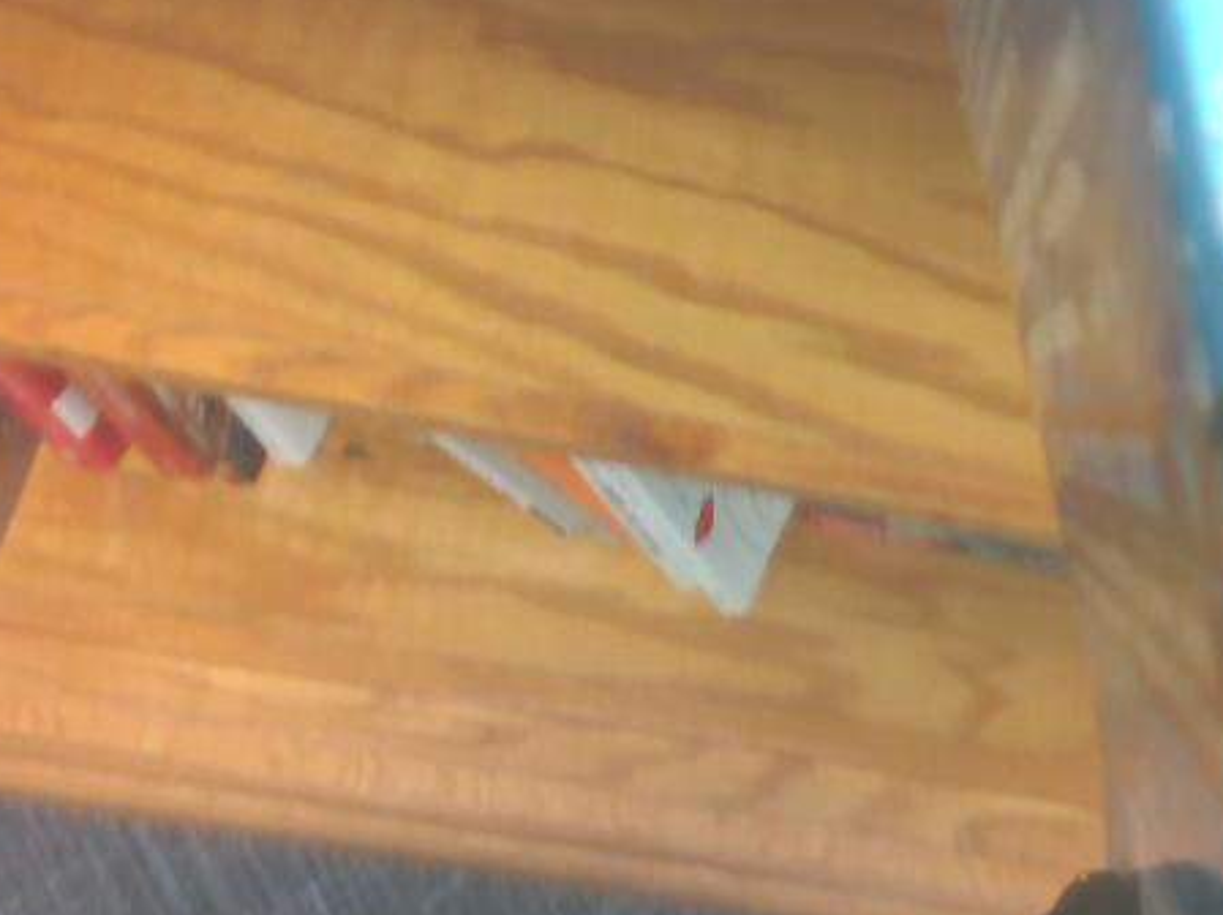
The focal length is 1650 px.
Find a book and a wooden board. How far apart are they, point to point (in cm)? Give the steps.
Book: at (39, 393), depth: about 82.8 cm
Wooden board: at (352, 652), depth: about 90.4 cm
Offset across the image: about 19.8 cm
Depth offset = 90.4 - 82.8 = 7.6 cm
Total distance = sqrt(offset across the image^2 + depth offset^2) = sqrt(19.8^2 + 7.6^2) = 21.2 cm
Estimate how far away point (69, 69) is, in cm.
60.5
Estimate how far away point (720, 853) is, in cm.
89.1
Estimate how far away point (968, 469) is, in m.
0.60
